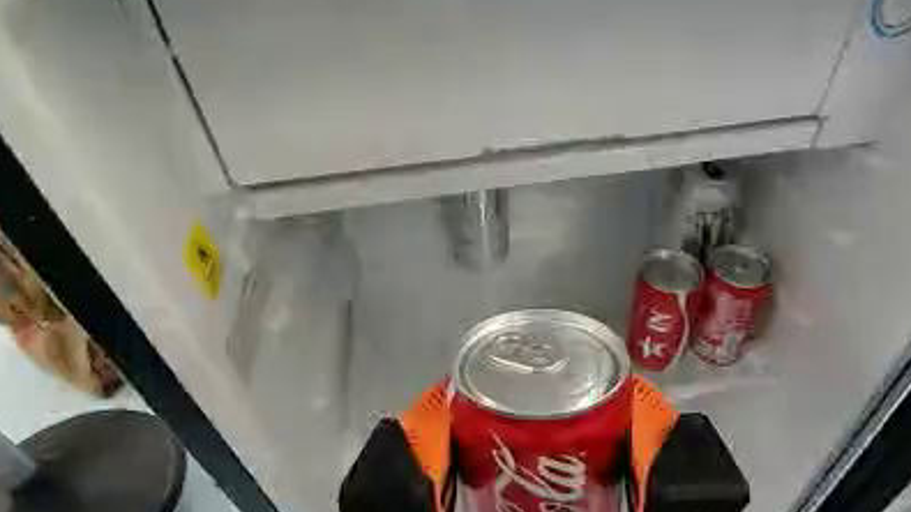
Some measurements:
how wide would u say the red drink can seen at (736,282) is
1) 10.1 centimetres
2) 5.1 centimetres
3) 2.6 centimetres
2

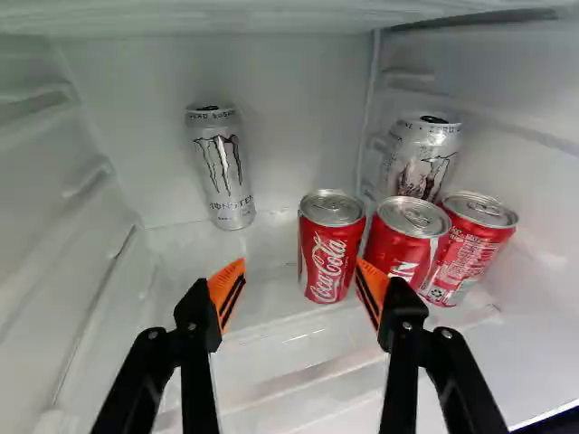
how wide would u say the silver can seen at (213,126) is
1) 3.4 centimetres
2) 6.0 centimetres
2

